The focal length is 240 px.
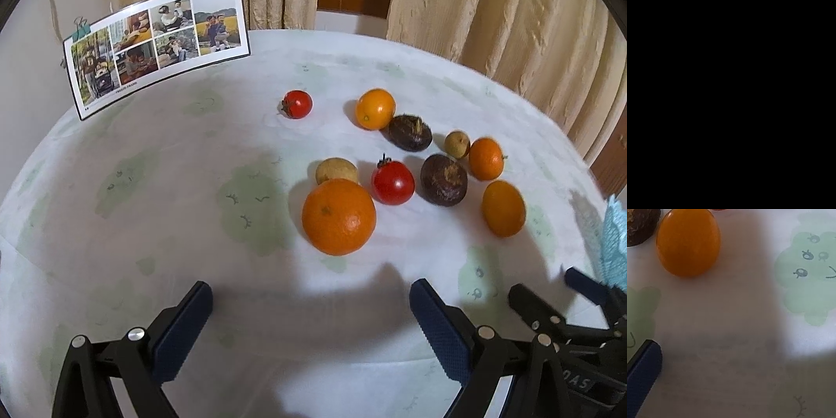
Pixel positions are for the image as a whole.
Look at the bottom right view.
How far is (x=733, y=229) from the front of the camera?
0.155 m

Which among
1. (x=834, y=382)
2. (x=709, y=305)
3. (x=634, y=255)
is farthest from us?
(x=634, y=255)

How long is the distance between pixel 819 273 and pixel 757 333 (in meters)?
0.051

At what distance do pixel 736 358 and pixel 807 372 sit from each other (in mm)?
35

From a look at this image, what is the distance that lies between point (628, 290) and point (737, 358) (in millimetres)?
80

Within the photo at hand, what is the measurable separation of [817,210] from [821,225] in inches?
0.70

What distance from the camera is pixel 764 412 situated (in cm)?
10.4

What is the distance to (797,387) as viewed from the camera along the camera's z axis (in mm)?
107

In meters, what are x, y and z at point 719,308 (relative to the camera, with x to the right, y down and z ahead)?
(-0.007, -0.003, 0.130)

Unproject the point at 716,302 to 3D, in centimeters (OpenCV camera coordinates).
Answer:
(-0.8, -0.6, 13.2)

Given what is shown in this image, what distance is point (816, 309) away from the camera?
4.83 inches

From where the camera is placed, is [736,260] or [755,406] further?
[736,260]

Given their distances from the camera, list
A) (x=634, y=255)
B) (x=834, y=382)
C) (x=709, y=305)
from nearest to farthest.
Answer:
(x=834, y=382)
(x=709, y=305)
(x=634, y=255)

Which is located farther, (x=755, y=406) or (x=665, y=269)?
(x=665, y=269)

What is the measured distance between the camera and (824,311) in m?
0.122

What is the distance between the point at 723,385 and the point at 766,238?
94 mm

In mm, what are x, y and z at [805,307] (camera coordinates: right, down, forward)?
(39, -3, 124)

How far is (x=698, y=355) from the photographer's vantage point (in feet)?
0.393

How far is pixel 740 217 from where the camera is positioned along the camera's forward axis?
159mm

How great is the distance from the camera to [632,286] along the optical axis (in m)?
0.142

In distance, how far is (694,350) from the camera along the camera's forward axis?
0.121 m

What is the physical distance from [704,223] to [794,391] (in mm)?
97

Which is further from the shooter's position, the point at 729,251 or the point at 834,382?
the point at 729,251
